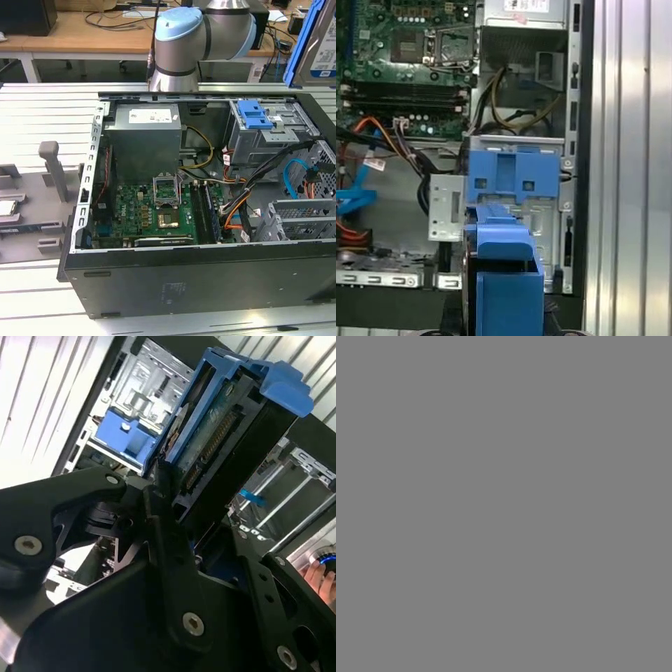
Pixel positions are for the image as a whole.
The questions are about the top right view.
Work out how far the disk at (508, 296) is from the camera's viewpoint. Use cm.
11.8cm
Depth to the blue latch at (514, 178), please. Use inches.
13.9in
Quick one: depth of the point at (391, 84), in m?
0.487m
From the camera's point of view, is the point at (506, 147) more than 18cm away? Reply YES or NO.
YES
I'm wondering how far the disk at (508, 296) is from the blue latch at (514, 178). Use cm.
23.7cm
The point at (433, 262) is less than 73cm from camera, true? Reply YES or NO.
YES
